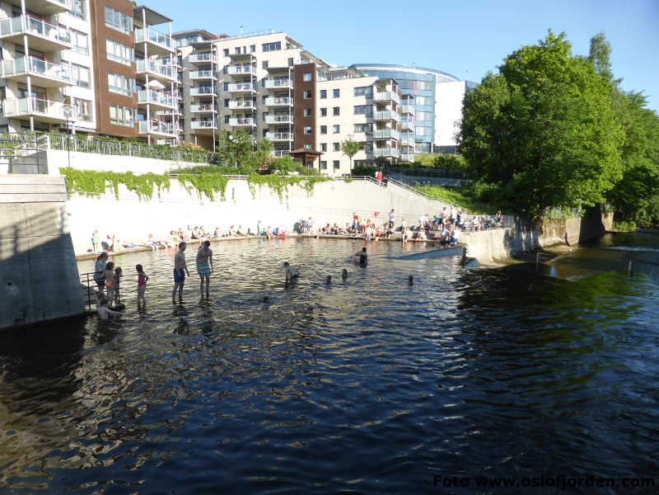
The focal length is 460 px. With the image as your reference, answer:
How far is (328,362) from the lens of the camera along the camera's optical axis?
39.4 ft

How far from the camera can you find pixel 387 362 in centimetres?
1206

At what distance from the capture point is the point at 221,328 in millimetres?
14922

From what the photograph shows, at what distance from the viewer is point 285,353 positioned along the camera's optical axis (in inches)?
500

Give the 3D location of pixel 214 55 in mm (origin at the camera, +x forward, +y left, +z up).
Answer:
(75312, 18745, 31241)

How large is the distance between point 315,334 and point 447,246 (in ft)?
76.4

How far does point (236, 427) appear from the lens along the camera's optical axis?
8750 mm

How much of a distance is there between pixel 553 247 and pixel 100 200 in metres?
39.7

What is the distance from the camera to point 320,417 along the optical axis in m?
9.13

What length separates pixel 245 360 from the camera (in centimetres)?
1212

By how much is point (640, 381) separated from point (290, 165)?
45.8 m

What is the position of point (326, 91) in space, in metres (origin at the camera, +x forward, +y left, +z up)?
(73.19, 0.46, 24.74)

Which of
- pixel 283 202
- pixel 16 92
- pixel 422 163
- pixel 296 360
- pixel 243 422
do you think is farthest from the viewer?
pixel 422 163

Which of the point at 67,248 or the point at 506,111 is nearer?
the point at 67,248

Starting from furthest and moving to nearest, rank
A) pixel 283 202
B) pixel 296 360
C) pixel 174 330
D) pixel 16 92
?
pixel 283 202 → pixel 16 92 → pixel 174 330 → pixel 296 360

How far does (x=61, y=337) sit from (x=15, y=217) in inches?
154

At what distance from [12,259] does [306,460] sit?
37.7 feet

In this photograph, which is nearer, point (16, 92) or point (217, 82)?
point (16, 92)

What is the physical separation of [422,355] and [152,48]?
5024 cm

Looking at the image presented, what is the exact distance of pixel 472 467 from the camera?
7516 millimetres

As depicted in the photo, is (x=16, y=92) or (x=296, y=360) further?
(x=16, y=92)

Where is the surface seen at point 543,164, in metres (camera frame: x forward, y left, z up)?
(36.41, -16.86, 6.53)

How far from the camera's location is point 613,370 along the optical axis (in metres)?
11.9
